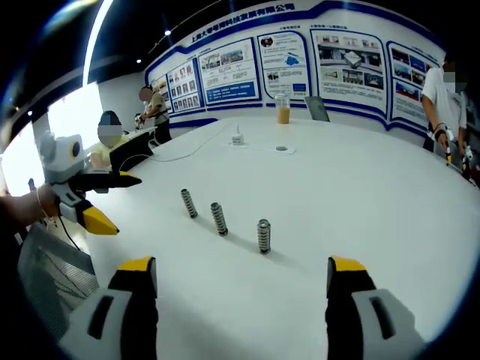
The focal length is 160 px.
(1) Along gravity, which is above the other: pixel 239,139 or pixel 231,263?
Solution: pixel 239,139
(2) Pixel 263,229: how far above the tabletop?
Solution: approximately 5.0 cm
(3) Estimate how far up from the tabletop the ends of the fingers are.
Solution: approximately 7.0 cm
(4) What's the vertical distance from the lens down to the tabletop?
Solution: approximately 19.0 cm
